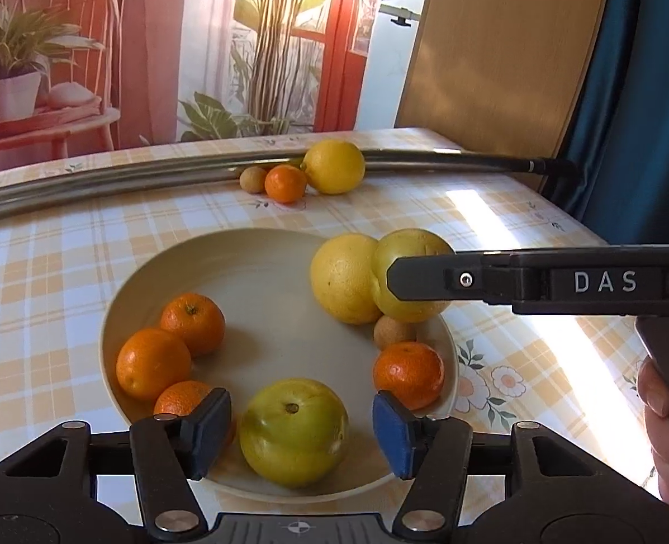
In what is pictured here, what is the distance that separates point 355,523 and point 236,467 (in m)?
0.121

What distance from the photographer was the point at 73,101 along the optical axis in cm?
59.8

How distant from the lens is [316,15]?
70.8cm

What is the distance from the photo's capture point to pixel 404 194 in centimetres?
45.2

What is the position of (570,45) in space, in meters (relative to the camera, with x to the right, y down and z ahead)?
(0.425, -0.405, 0.575)

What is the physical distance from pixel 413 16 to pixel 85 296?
1.032 metres

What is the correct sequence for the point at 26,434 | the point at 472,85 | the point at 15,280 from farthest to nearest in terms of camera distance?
the point at 472,85
the point at 15,280
the point at 26,434

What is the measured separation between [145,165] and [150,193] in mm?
28

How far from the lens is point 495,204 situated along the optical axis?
1.619ft

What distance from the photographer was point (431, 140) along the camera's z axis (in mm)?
669

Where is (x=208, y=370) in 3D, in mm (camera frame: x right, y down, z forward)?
(-68, 53, 216)

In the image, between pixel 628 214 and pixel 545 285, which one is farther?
pixel 628 214

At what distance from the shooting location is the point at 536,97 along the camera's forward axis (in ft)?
2.136

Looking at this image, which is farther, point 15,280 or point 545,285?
point 15,280

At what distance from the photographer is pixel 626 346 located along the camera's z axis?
31.9 cm

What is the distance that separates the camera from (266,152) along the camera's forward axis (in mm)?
411

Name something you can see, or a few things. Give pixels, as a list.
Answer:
- small brown fruit (394,330)

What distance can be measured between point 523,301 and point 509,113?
69.4cm
